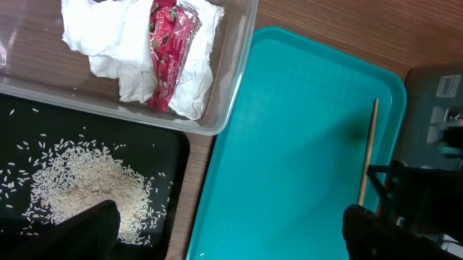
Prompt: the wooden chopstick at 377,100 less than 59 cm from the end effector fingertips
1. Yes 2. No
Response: 1

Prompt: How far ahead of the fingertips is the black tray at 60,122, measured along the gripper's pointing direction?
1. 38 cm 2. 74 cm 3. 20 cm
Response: 3

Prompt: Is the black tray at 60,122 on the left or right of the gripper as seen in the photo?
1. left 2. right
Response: 1

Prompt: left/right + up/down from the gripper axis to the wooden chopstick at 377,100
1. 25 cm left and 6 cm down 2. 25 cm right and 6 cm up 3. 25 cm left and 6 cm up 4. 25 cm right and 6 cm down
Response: 4

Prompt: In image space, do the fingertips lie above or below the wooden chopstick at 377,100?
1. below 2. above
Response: 1

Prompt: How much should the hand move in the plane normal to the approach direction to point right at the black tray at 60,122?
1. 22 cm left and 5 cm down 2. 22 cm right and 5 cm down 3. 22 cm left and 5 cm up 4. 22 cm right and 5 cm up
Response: 1

